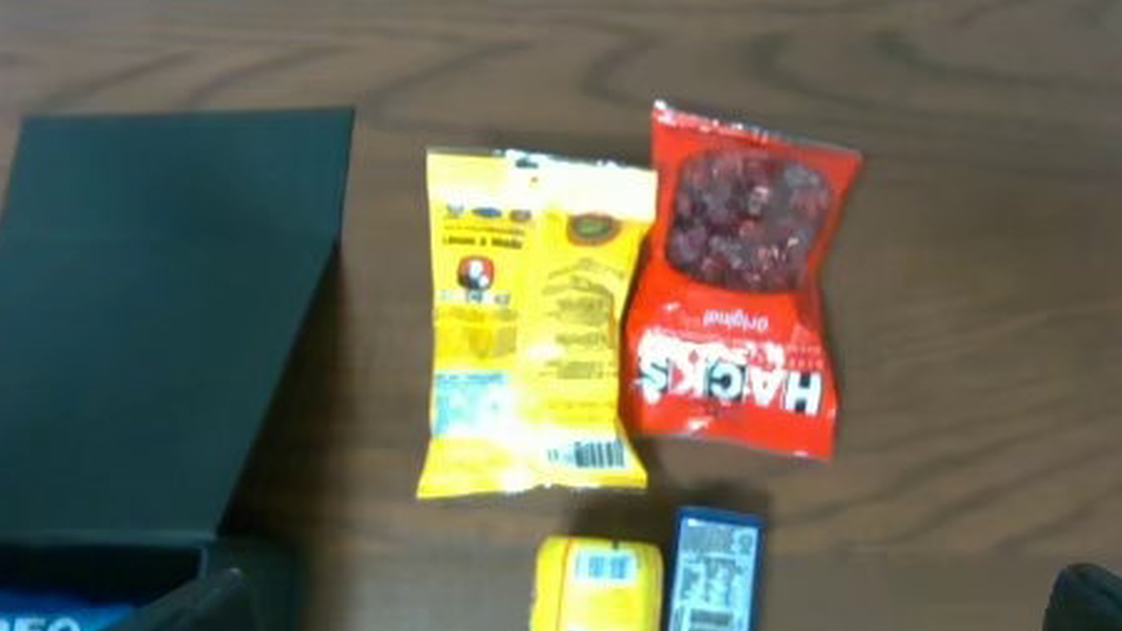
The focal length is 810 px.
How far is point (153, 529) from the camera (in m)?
0.33
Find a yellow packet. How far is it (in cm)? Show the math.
Location: (539, 215)
Endpoints: (534, 485), (541, 156)
Size in pixels = sqrt((541 - 534)^2 + (485 - 156)^2) = 329 px
Physical size: about 16.1 cm
Depth = focal length * physical size / size in pixels = 810 * 16.1 / 329 = 39.6 cm
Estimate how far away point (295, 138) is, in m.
0.46
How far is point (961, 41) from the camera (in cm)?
45.6
